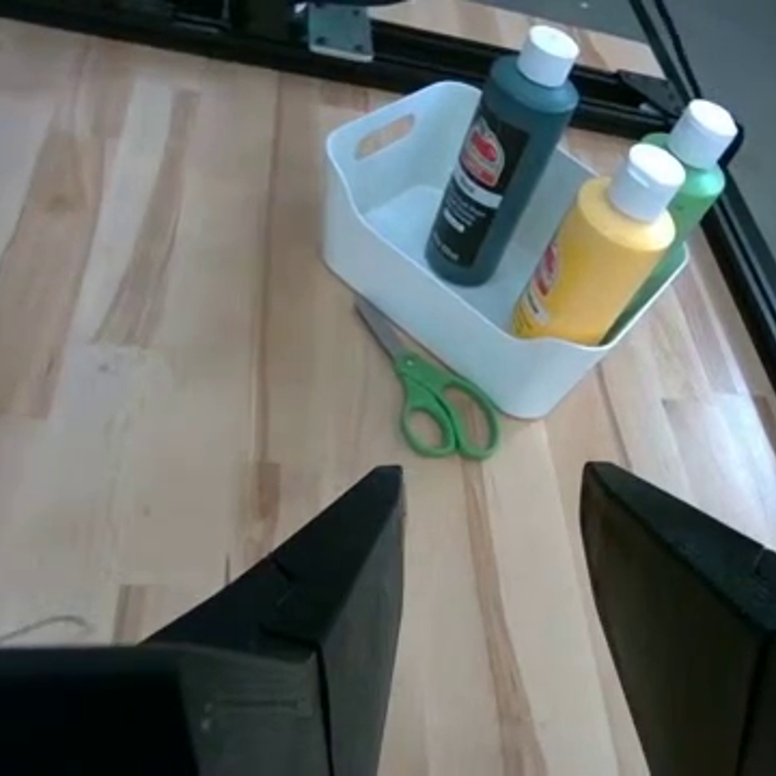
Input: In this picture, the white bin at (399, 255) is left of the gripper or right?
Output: left
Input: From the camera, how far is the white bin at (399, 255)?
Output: 15.1 inches
